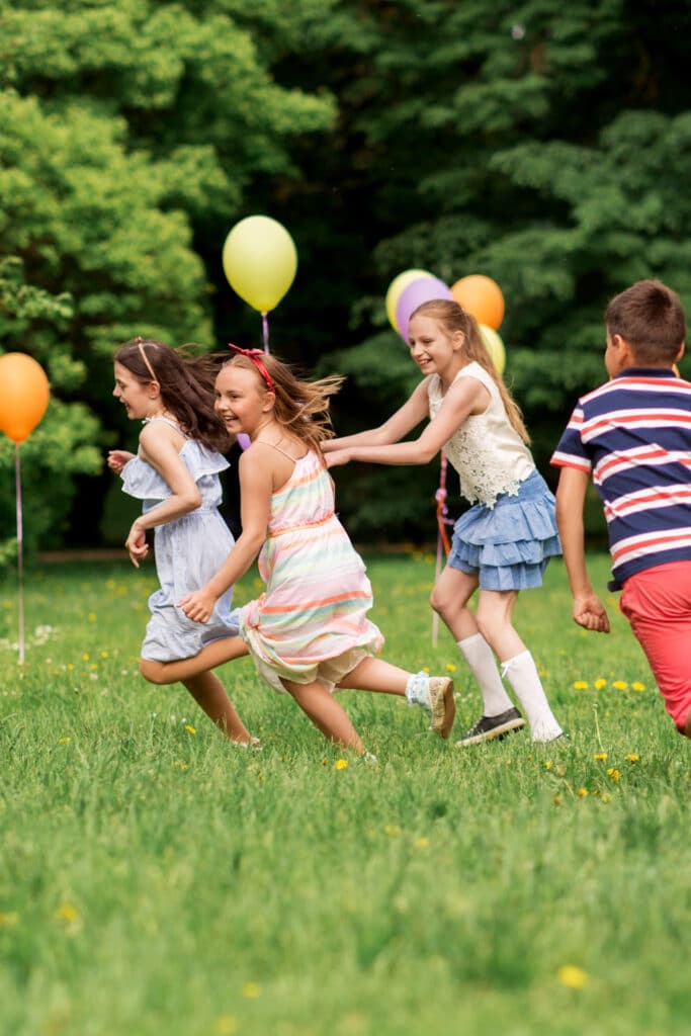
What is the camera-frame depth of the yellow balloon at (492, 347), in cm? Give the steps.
Opposite edges: (479, 325), (502, 375)
Real size parallel to the image plane ≈ 36.5 cm
Apparent size = √((502 - 479)² + (375 - 325)²) = 55 px
Focal length ≈ 1320 px
Distance = focal length × real size / apparent size = 1320 × 36.5 / 55 = 876.0 cm
